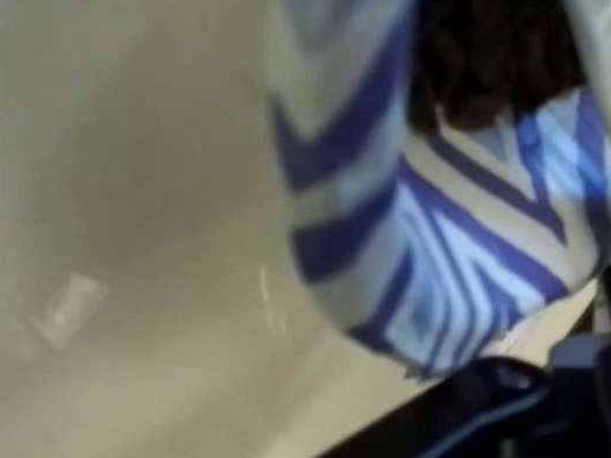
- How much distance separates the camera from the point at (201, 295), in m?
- 0.134 meters
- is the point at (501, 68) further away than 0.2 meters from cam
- No
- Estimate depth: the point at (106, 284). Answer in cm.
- 11.8 centimeters
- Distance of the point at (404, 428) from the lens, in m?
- 0.108 meters
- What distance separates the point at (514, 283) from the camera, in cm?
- 13.3 centimeters
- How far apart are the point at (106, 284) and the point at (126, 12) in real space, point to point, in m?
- 0.038 meters
